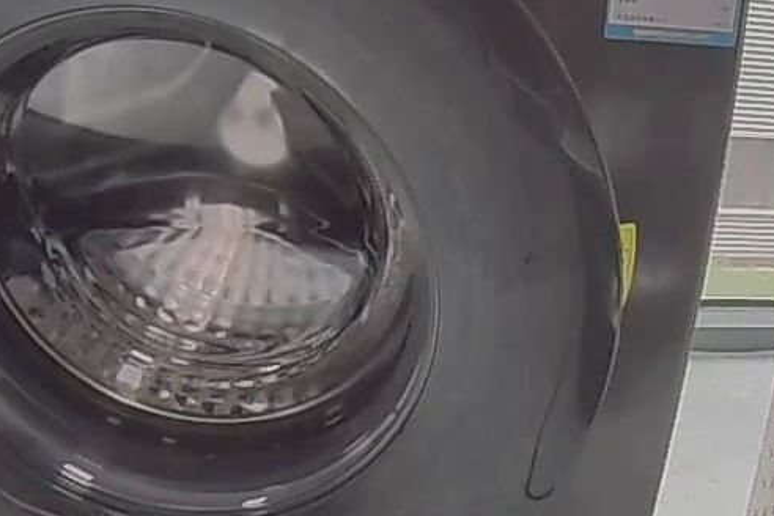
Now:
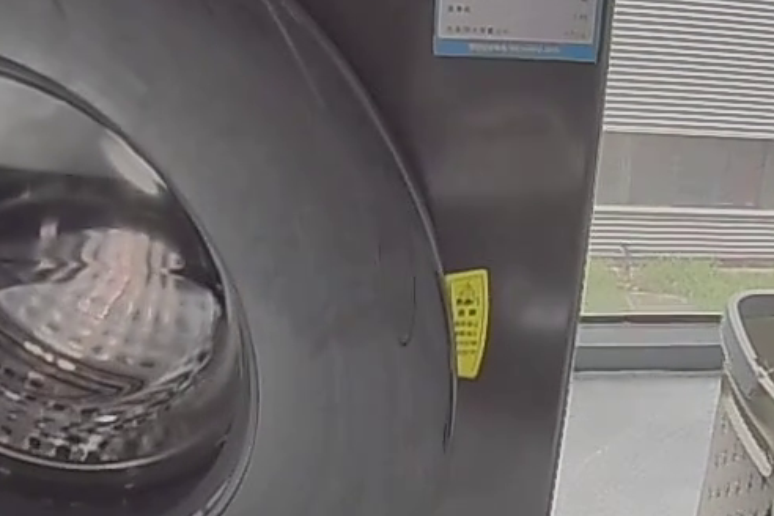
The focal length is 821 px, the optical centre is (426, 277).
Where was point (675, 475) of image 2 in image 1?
[725, 449]
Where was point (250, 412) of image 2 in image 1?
[420, 355]
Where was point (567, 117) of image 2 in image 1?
[708, 97]
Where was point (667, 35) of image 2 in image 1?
hidden
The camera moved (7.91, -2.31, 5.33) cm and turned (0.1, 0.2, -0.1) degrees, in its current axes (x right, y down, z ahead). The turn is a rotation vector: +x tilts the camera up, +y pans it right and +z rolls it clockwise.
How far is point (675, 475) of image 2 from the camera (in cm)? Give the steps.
Same point in image 1: (725, 449)
Lens distortion: too large to triangulate
Depth by eye ≈ 102.4 cm
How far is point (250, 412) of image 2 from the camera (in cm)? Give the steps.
Same point in image 1: (420, 355)
Lens distortion: small
Corrected for the turn = (420, 355) rotated by (-0.1, -0.2, 0.1) degrees = (417, 356)
Disparity in x = 417 - 250 = 167 px
Pixels from centre = 417 - 426 = -9 px
Depth = (focal length × move right - pixels from centre × move ahead) / disparity = (821 × 7.91 - (-9) × 5.33) / 167 = (6494.11 - (-47.97)) / 167 = 6542.08 / 167 = 39.2 cm
